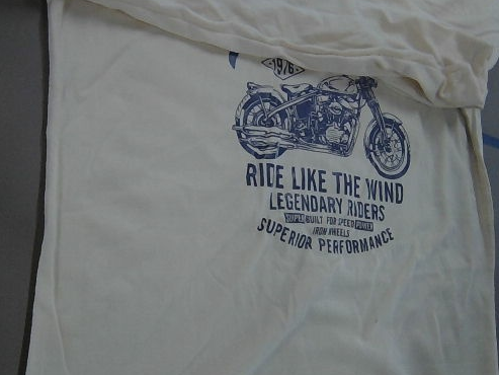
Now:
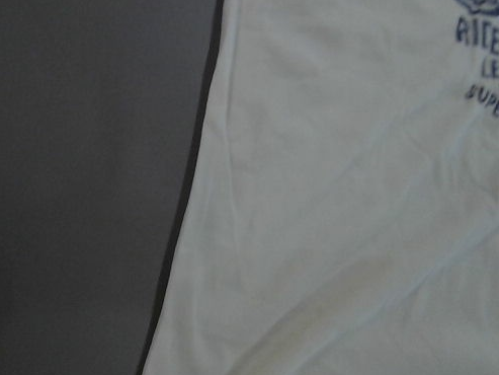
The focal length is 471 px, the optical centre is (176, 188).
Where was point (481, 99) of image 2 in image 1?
[269, 230]
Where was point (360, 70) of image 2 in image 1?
[168, 227]
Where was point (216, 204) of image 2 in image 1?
[50, 373]
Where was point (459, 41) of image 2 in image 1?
[248, 184]
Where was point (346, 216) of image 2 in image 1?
[166, 355]
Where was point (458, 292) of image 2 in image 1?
out of view
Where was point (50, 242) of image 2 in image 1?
out of view
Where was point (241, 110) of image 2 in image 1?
[66, 285]
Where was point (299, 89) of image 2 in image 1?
[116, 255]
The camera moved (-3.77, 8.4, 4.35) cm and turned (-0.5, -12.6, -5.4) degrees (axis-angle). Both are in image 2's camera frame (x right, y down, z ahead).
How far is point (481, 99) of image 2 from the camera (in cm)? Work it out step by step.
Match in image 1: (269, 230)
Lens distortion: small
Corrected for the turn = (269, 230) rotated by (0.5, 12.6, 5.4) degrees = (378, 243)
Disparity in y = 243 - 99 = 144 px
Pixels from centre = 243 - 188 = 55 px
Depth = (focal length * move down - pixels from centre * move ahead) / disparity = (471 * 8.4 - 55 * 4.35) / 144 = (3956.4 - 239.25) / 144 = 3717.15 / 144 = 25.8 cm
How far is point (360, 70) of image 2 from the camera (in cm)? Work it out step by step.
Match in image 1: (168, 227)
Lens distortion: small
Corrected for the turn = (168, 227) rotated by (0.5, 12.6, 5.4) degrees = (269, 228)
Disparity in y = 228 - 70 = 158 px
Pixels from centre = 228 - 188 = 40 px
Depth = (focal length * move down - pixels from centre * move ahead) / disparity = (471 * 8.4 - 40 * 4.35) / 158 = (3956.4 - 174) / 158 = 3782.4 / 158 = 23.9 cm
